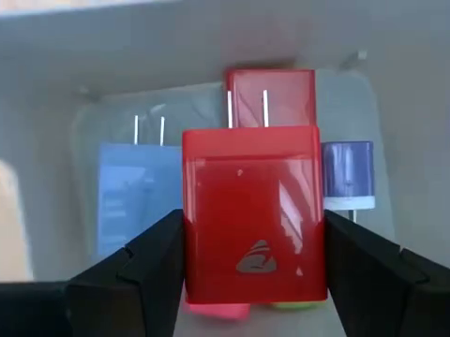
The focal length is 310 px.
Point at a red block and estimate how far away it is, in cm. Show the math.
Location: (254, 215)
Opposite edges: (252, 128), (256, 302)
Span in pixels = sqrt((256 - 252)**2 + (302 - 128)**2) = 174 px
True span ~ 5.2 cm
Distance from the camera = focal length * true span / span in pixels = 310 * 5.2 / 174 = 9.3 cm
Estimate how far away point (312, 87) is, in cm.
15.5
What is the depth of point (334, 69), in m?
0.177
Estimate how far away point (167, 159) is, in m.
0.150
